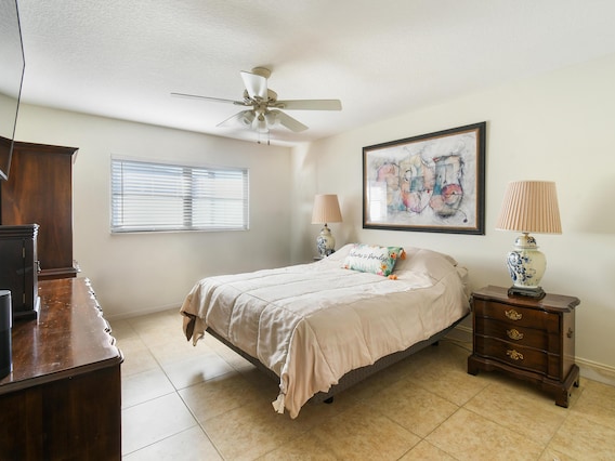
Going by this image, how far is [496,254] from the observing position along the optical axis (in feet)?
9.56

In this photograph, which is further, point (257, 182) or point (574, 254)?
point (257, 182)

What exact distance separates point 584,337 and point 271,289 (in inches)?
97.3

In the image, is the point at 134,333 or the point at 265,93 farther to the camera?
the point at 134,333

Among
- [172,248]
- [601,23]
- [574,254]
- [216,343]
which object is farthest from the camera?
[172,248]

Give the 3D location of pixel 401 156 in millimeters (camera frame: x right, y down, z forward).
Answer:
(1076, -851, 3630)

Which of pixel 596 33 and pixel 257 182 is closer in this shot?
pixel 596 33

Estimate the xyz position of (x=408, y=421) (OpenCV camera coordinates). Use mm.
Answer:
(614, 1157, 1914)

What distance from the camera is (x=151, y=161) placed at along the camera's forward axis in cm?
399

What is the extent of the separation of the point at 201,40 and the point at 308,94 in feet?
3.69

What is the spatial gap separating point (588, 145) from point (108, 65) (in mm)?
3717

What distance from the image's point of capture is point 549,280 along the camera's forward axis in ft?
8.55

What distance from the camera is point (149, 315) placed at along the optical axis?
393cm

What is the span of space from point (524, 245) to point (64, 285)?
3.16 m

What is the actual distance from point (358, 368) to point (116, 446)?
133 cm

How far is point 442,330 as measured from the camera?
2598 millimetres

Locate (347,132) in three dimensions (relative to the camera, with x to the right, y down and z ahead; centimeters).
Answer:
(54, -134, 433)

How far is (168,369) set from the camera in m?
2.57

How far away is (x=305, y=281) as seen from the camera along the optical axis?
2.70 m

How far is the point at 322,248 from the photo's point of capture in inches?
169

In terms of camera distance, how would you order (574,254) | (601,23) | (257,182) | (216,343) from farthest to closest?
(257,182) > (216,343) > (574,254) > (601,23)

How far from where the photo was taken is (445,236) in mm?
3297

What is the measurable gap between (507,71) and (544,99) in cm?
39
